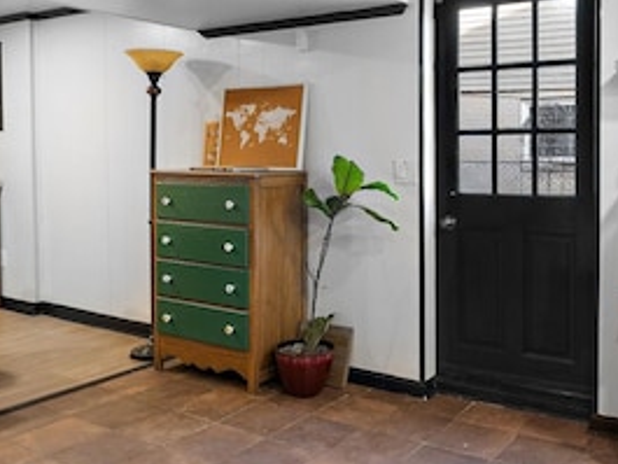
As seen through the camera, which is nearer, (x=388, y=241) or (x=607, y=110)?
(x=607, y=110)

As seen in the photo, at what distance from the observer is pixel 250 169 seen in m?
4.09

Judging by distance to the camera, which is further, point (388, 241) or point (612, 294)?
point (388, 241)

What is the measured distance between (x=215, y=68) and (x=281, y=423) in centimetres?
237

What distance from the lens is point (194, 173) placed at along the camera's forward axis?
13.2 feet

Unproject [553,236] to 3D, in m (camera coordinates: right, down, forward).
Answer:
(1.25, 0.02, 3.24)

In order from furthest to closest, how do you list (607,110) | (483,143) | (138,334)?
(138,334) → (483,143) → (607,110)

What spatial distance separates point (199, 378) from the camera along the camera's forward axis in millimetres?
4143

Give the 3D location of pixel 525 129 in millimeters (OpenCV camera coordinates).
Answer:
(1124, -531, 3273)

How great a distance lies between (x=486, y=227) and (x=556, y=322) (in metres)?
0.61

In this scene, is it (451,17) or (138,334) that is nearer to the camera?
(451,17)

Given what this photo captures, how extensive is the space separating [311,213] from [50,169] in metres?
2.59

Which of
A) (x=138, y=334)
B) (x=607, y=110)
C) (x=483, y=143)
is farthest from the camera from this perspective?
(x=138, y=334)

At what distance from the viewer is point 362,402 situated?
3648 millimetres

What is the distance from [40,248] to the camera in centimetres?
580

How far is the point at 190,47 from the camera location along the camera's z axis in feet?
15.2

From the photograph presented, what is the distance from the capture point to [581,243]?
10.3 ft

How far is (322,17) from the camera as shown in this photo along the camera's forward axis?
386cm

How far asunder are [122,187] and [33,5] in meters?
1.58

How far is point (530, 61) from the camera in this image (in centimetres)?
322

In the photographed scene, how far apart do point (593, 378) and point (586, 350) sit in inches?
5.4

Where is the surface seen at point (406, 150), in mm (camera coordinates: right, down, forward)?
(548, -452, 3573)

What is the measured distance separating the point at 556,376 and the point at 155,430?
199cm
